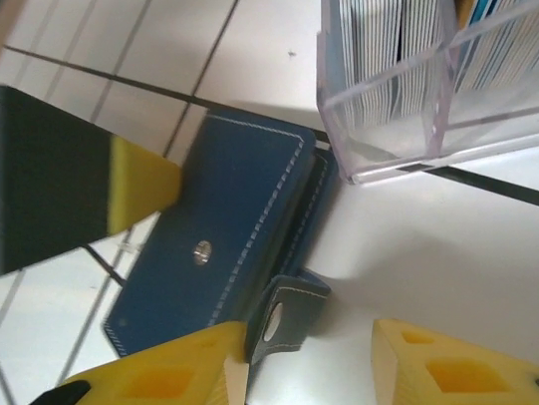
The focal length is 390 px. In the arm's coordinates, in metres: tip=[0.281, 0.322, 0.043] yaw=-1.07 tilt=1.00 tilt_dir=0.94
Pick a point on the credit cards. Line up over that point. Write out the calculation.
Credit cards: pixel (397, 22)
Going straight down, the gripper lands at: (370, 344)
Error right in the picture ≈ 0.037 m
Error up in the picture ≈ 0.063 m
Picture right, in the arm's axes = (cos(yaw), sin(yaw)) = (cos(-1.07), sin(-1.07)) = (0.480, -0.877)
Picture up, in the arm's axes = (-sin(yaw), cos(yaw)) = (0.877, 0.480)
Move = error right * picture right + error up * picture up = 0.037 * (0.480, -0.877) + 0.063 * (0.877, 0.480) = (0.073, -0.002) m
New position = tip + move = (0.281, 0.322) + (0.073, -0.002) = (0.354, 0.320) m
Distance to move = sqrt(0.073^2 + (-0.002)^2) = 0.073 m
Lined up to begin with (within 0.02 m)? 0.073 >= 0.02, so no
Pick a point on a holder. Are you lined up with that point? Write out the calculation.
Holder: pixel (222, 221)
Going straight down, the gripper lands at: (370, 344)
Error right in the picture ≈ -0.041 m
Error up in the picture ≈ 0.042 m
Picture right, in the arm's axes = (cos(yaw), sin(yaw)) = (cos(-1.07), sin(-1.07)) = (0.480, -0.877)
Picture up, in the arm's axes = (-sin(yaw), cos(yaw)) = (0.877, 0.480)
Move = error right * picture right + error up * picture up = -0.041 * (0.480, -0.877) + 0.042 * (0.877, 0.480) = (0.017, 0.056) m
New position = tip + move = (0.281, 0.322) + (0.017, 0.056) = (0.298, 0.378) m
Distance to move = sqrt(0.017^2 + 0.056^2) = 0.059 m
Lined up (within 0.02 m)? 0.059 >= 0.02, so no
